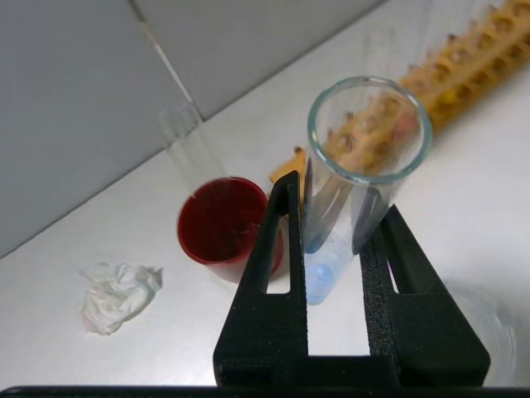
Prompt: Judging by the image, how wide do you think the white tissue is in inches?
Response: 3.0 in.

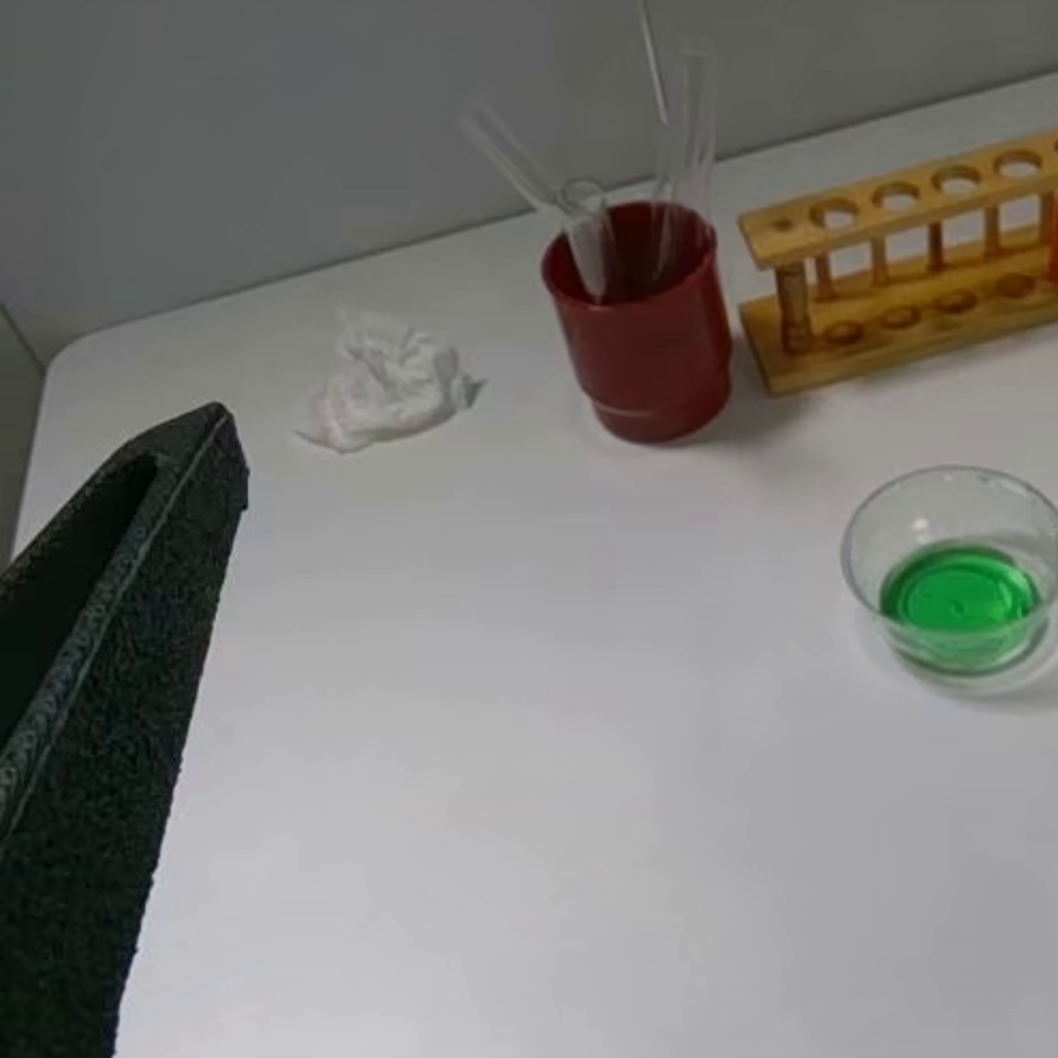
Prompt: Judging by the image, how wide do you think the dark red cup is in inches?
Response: 2.8 in.

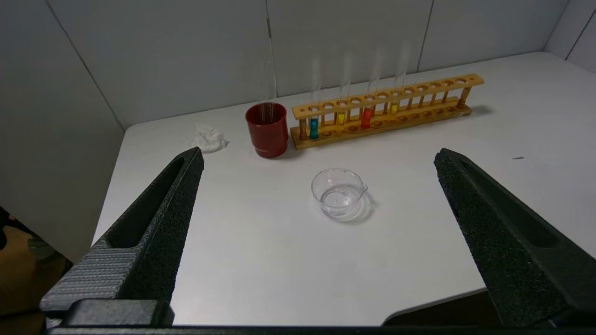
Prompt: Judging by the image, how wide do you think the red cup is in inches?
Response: 2.9 in.

